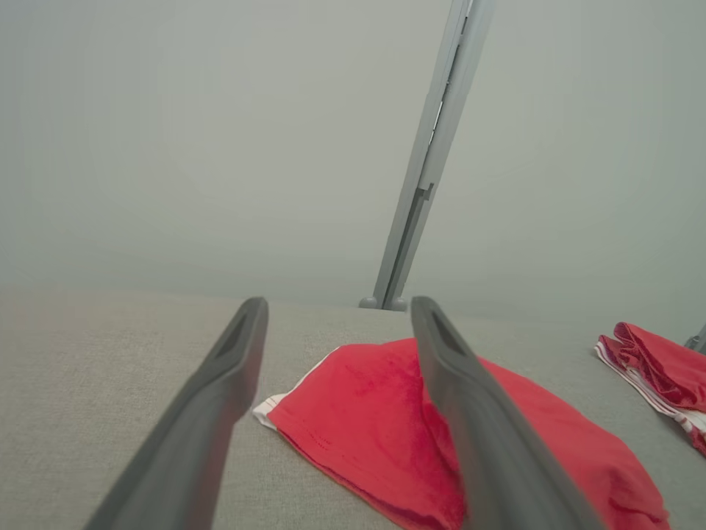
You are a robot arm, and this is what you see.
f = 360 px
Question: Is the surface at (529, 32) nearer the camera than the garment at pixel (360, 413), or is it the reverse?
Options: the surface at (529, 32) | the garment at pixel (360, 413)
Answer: the garment at pixel (360, 413)

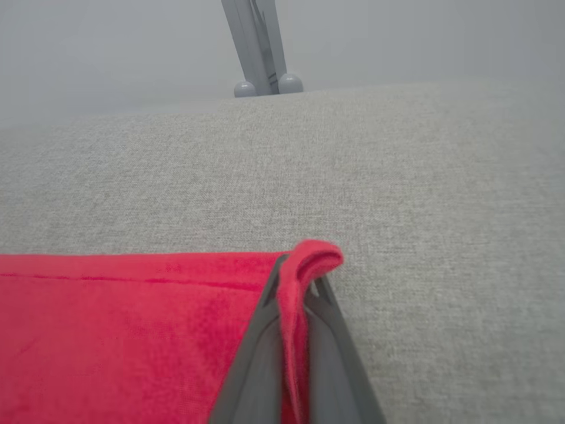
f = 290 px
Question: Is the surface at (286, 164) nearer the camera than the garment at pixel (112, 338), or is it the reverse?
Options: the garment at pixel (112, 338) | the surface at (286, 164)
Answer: the garment at pixel (112, 338)

